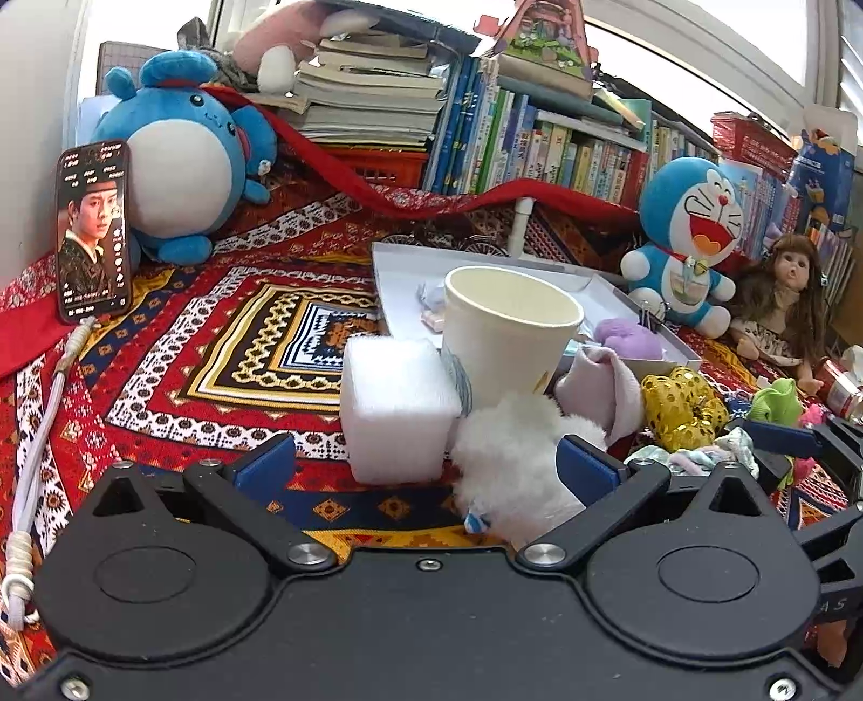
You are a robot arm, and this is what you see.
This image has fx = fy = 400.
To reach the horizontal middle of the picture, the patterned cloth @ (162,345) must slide right.
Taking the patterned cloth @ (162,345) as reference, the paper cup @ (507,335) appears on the right side in the photo.
